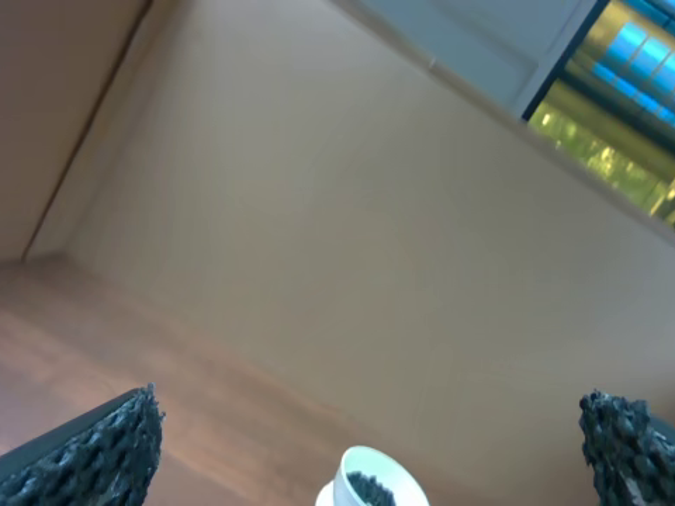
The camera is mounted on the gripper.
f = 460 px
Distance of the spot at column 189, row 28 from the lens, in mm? Roughly 944 millimetres.
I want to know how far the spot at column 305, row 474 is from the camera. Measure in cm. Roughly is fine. The camera is 80 centimetres from the spot at column 305, row 474.
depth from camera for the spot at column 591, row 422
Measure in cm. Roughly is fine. 9 centimetres, roughly.
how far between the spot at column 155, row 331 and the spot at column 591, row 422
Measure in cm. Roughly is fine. My estimate is 96 centimetres.
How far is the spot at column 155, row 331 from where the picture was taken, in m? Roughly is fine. Its depth is about 0.95 metres.
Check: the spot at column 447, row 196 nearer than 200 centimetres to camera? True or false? True
